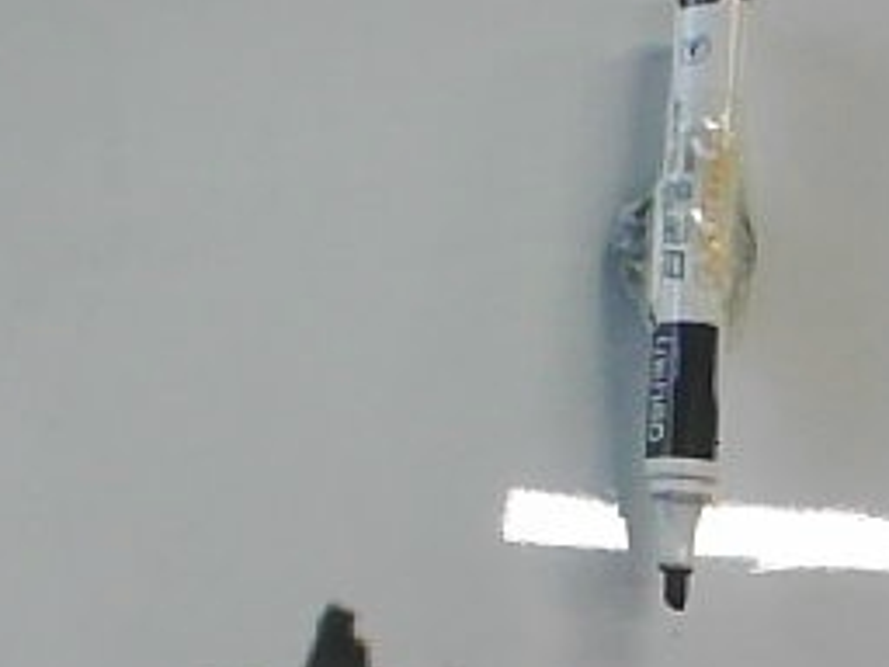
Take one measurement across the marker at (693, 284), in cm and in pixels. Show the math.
Actual span ≈ 1.8 cm
Edge pixels: (648, 283), (735, 285)
Span in pixels = √((735 − 648)² + (285 − 283)²) = 87 px
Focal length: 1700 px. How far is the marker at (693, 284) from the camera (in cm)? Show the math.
Depth = focal length × actual span ÷ span in pixels = 1700 × 1.8 ÷ 87 = 35.2 cm
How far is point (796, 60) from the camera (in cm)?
38.4
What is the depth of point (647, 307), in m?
0.37
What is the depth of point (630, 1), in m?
0.39
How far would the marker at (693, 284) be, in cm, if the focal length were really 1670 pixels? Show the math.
Depth = focal length × actual span ÷ span in pixels = 1670 × 1.8 ÷ 87 = 34.6 cm
